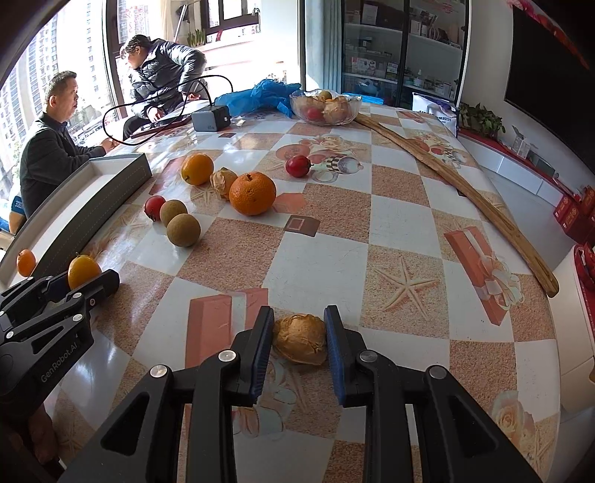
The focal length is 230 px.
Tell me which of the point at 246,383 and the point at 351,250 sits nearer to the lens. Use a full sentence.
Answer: Checking the point at 246,383 against the point at 351,250, the one with less depth is the point at 246,383.
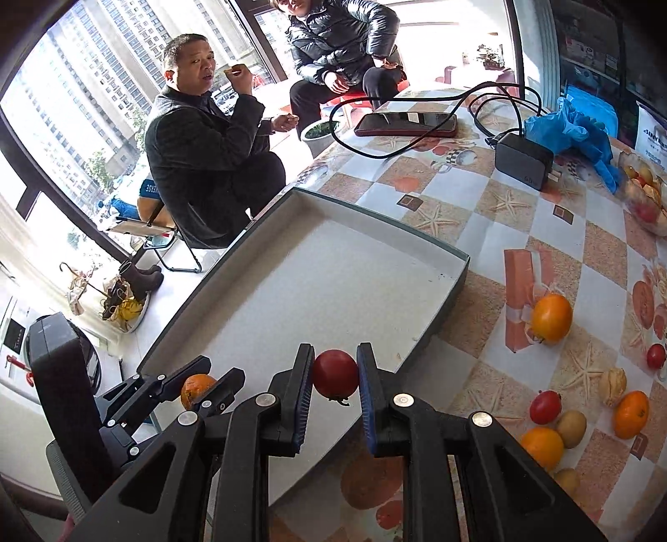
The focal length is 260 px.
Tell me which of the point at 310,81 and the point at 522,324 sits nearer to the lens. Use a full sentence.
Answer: Checking the point at 310,81 against the point at 522,324, the one with less depth is the point at 522,324.
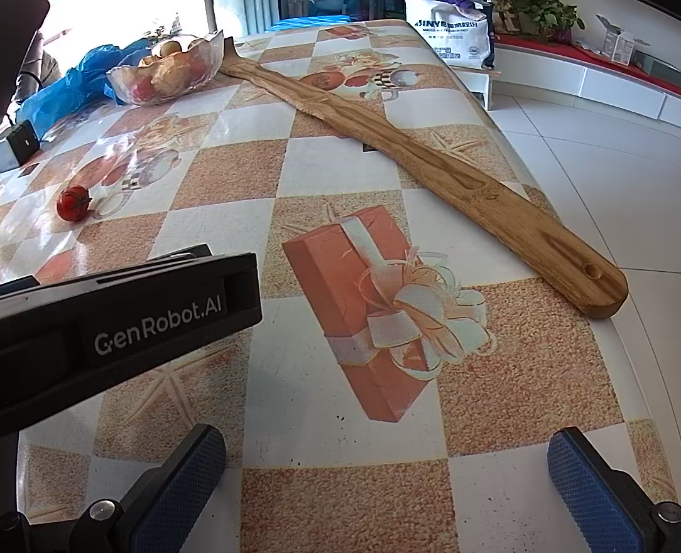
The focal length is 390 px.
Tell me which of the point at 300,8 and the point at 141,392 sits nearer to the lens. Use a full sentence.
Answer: Checking the point at 300,8 against the point at 141,392, the one with less depth is the point at 141,392.
